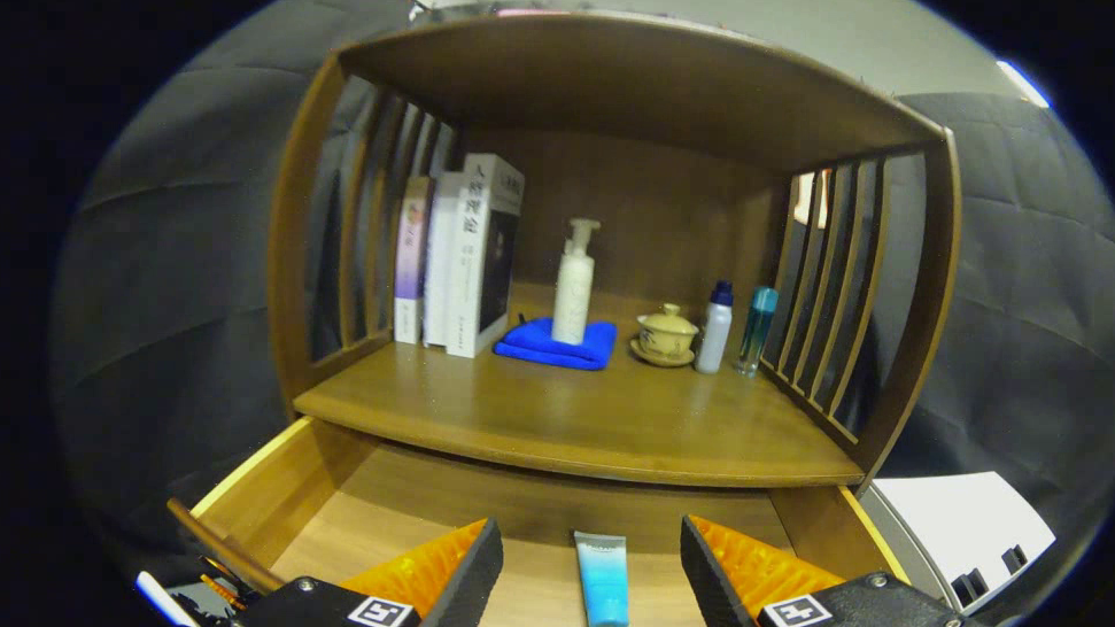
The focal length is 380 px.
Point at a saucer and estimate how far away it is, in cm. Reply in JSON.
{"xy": [658, 361], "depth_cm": 48.1}
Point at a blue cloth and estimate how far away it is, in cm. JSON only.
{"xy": [526, 343], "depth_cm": 44.8}
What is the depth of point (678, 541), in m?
0.318
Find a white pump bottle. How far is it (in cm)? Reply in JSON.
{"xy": [577, 263], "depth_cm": 45.1}
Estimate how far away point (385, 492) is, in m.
0.323
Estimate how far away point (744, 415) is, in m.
0.373
